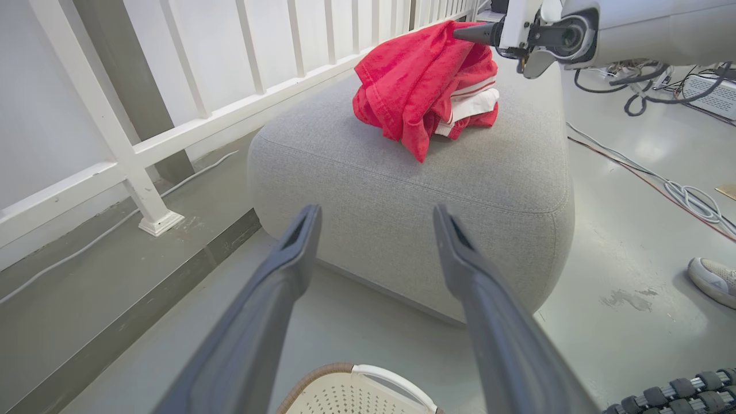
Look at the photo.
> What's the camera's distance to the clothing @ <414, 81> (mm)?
347 mm
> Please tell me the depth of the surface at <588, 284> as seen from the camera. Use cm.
62.6 cm
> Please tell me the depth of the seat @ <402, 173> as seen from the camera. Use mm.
383 mm
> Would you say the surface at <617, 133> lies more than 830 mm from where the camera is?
yes
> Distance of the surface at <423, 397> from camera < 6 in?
no
